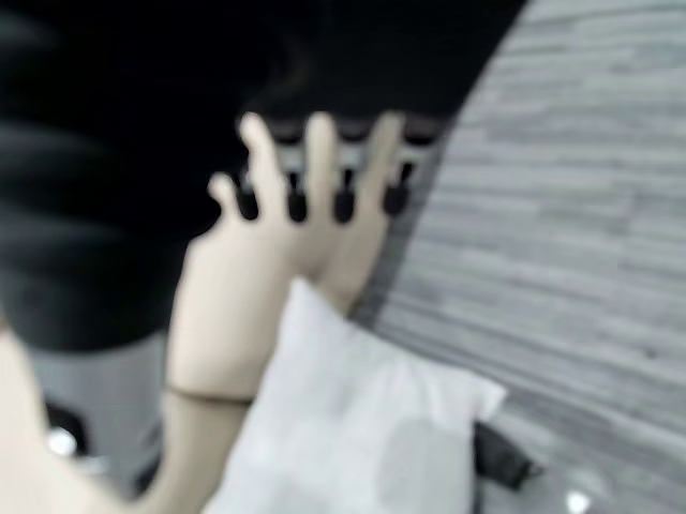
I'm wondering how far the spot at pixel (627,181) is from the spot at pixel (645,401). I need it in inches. about 13.2 inches
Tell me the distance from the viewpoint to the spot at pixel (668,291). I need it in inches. about 18.9 inches
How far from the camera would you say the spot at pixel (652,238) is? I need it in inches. about 19.9 inches
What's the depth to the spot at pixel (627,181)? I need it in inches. about 21.3 inches
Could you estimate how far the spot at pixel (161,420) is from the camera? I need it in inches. about 4.9 inches
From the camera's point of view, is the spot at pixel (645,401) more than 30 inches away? no
